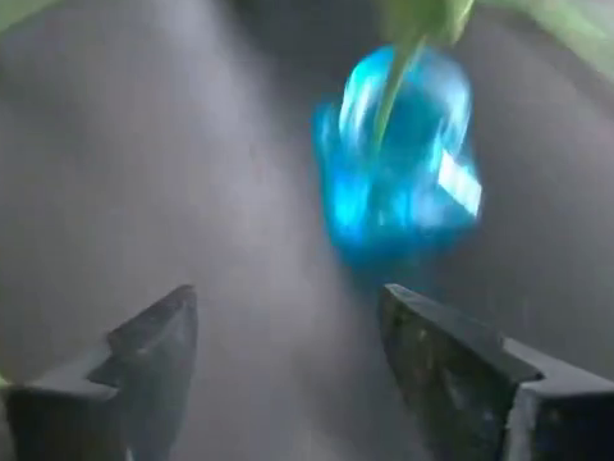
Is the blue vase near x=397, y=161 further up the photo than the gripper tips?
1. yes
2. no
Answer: 1
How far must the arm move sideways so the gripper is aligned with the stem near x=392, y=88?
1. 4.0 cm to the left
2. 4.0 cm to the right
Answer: 2
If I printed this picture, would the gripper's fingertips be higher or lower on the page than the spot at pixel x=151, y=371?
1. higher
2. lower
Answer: 1
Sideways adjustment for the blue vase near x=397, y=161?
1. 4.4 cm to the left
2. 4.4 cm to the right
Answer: 2
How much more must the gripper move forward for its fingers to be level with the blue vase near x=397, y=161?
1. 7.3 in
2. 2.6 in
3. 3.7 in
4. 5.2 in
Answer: 2
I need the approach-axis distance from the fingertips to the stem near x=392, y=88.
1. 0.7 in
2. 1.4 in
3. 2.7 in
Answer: 3
